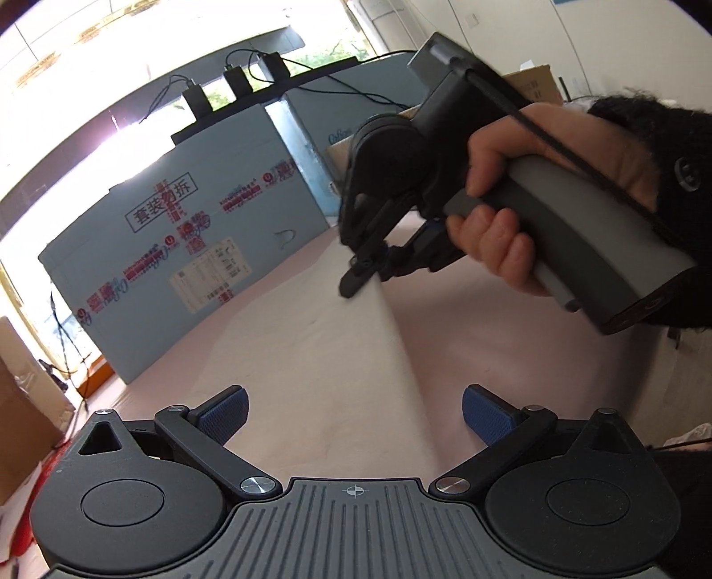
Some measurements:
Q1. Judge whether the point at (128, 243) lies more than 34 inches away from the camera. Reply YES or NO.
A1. NO.

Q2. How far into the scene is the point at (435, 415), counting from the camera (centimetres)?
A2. Approx. 15.7 centimetres.

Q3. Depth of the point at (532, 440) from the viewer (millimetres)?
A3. Approx. 74 millimetres.

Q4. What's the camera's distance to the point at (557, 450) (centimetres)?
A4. Approx. 7.8 centimetres.

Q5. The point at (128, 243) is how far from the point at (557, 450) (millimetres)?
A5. Approx. 570 millimetres.

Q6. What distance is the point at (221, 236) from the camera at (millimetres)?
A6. Approx. 511 millimetres.

